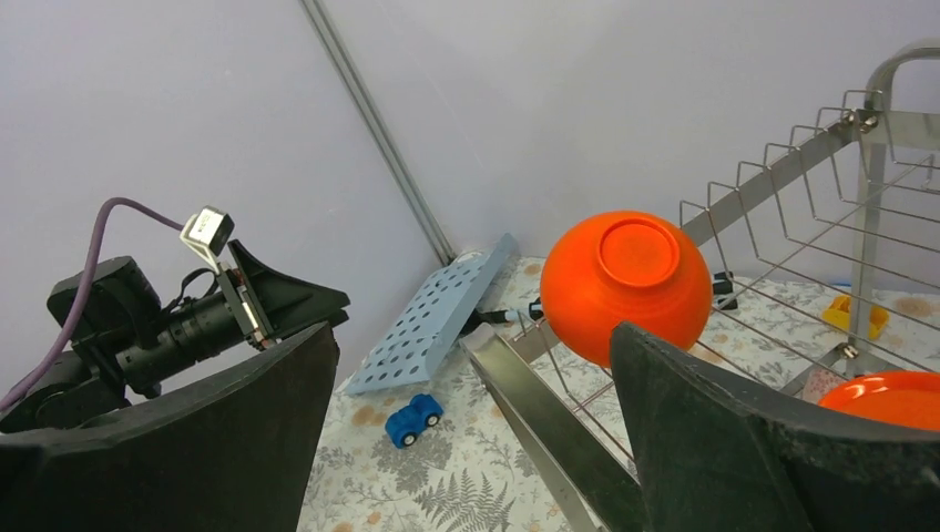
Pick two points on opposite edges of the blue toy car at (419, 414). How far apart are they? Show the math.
Real size ≈ 9.2 cm
Edges: (391, 438), (436, 401)
Size in pixels = √((436 - 391)² + (438 - 401)²) = 58 px
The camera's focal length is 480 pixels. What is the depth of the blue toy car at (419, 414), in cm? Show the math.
Depth = focal length · real size / size in pixels = 480 · 9.2 / 58 = 76.1 cm
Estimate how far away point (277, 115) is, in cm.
88.1
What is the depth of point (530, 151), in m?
0.861
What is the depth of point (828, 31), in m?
0.516
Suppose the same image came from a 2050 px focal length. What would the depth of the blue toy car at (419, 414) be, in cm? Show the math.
Depth = focal length · real size / size in pixels = 2050 · 9.2 / 58 = 325.2 cm
